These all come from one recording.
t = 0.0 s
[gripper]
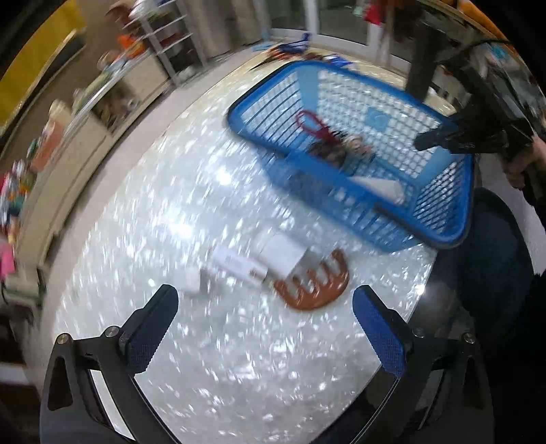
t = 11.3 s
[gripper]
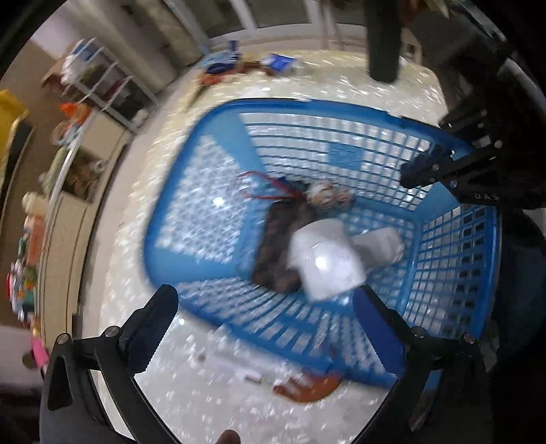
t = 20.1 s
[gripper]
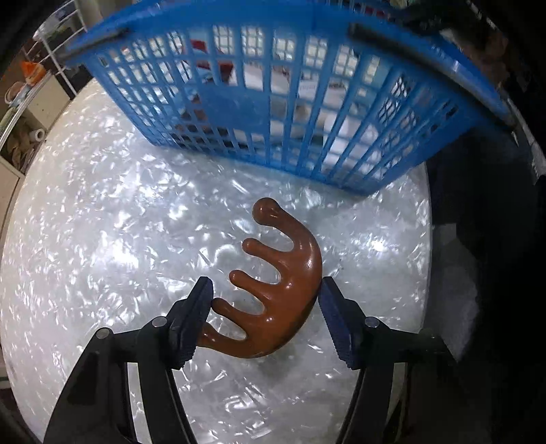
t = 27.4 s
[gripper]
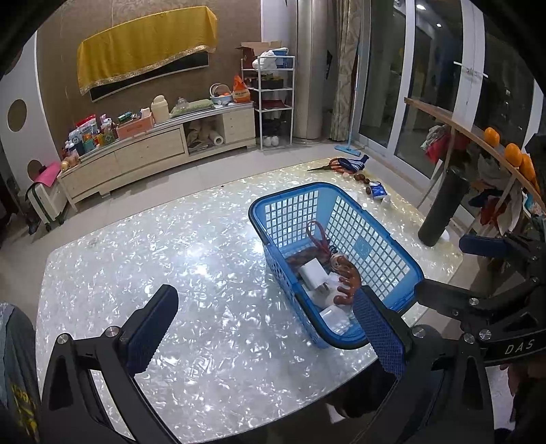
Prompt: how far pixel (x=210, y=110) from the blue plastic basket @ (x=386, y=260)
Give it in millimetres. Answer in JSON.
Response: {"value_mm": 1545}

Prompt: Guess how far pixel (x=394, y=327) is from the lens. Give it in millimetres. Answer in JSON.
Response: {"value_mm": 66}

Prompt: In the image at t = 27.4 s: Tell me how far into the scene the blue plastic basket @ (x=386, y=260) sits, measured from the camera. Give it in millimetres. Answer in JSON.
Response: {"value_mm": 297}

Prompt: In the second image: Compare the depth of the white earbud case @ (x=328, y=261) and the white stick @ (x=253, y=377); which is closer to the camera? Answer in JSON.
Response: {"value": "white earbud case"}

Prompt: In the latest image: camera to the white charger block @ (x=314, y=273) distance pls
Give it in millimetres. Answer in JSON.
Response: {"value_mm": 331}

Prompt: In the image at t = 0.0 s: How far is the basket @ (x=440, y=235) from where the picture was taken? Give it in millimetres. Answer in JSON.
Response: {"value_mm": 117}

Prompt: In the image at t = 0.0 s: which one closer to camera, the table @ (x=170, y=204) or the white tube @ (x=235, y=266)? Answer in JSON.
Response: {"value": "white tube"}

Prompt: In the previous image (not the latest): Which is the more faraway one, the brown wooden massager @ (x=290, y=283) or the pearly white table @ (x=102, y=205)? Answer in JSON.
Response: {"value": "pearly white table"}

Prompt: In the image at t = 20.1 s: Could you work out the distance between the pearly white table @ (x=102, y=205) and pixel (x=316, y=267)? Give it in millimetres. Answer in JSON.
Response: {"value_mm": 191}

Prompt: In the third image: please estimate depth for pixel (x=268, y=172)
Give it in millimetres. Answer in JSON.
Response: {"value_mm": 164}

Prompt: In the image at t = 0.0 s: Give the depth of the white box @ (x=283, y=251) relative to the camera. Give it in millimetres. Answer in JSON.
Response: {"value_mm": 247}

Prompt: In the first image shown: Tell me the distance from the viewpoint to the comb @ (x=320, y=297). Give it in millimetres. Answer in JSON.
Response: {"value_mm": 236}

